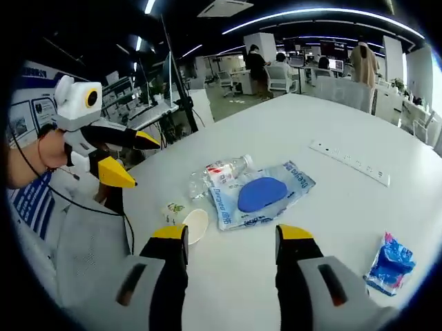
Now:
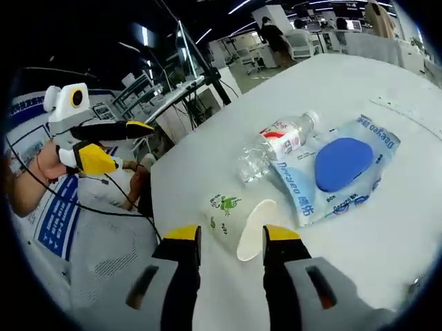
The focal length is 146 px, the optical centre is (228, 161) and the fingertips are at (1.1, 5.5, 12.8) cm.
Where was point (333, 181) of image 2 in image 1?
[249, 205]
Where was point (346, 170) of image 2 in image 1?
[260, 200]
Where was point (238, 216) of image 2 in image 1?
[181, 216]
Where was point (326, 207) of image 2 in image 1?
[239, 221]
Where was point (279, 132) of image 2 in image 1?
[218, 168]
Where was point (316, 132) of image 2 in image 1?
[250, 170]
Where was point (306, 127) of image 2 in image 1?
[241, 167]
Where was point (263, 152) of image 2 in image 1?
[205, 180]
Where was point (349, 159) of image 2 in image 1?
[265, 192]
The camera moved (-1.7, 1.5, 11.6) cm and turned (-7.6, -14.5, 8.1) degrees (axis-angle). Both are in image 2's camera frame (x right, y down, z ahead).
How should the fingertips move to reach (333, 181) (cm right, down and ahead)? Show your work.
Match in image 1: (249, 205)
Lens distortion: too large to triangulate
Depth by eye ≈ 15.4 cm
Right of the camera ≈ 13.9 cm
Down from the camera ≈ 2.6 cm
Offset = (right, down, depth) - fingertips = (13.9, 2.6, 15.4) - (1.1, 5.5, 12.8) = (12.8, -2.9, 2.6) cm
Between the fingers? no
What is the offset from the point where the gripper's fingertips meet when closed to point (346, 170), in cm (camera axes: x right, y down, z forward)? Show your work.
Match in image 1: (260, 200)
Lens distortion: too large to triangulate
Depth by eye ≈ 15.0 cm
Right of the camera ≈ 16.1 cm
Down from the camera ≈ 1.3 cm
Offset = (right, down, depth) - fingertips = (16.1, 1.3, 15.0) - (1.1, 5.5, 12.8) = (15.0, -4.2, 2.2) cm
Between the fingers? no
